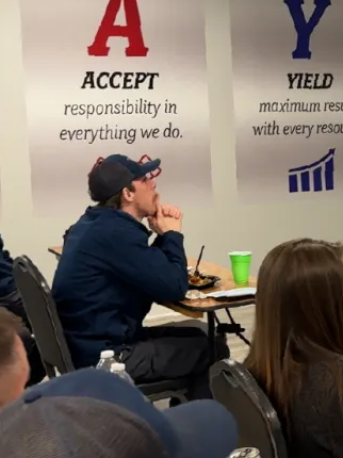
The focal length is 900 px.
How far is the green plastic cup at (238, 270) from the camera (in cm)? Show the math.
Edge pixels: (240, 251), (240, 286)
Real size ≈ 15.7 cm
Size in pixels = 286 − 251 = 35 px
Distance = focal length × real size / size in pixels = 900 × 15.7 / 35 = 403.7 cm
